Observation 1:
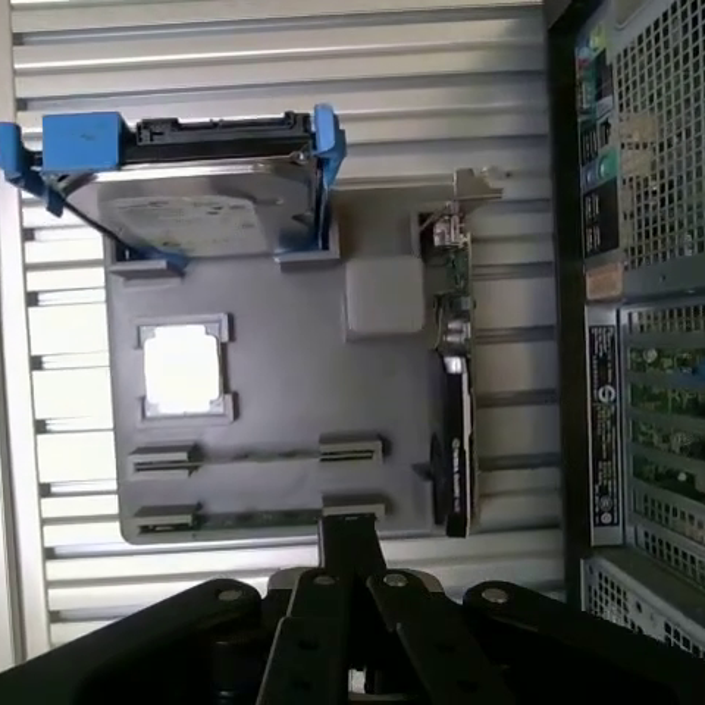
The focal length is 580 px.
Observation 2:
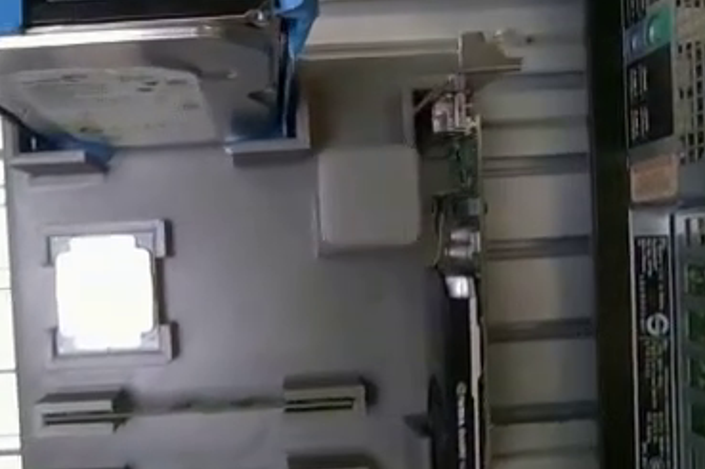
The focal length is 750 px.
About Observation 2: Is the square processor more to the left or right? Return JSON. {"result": "left"}
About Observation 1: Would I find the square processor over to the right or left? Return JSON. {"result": "left"}
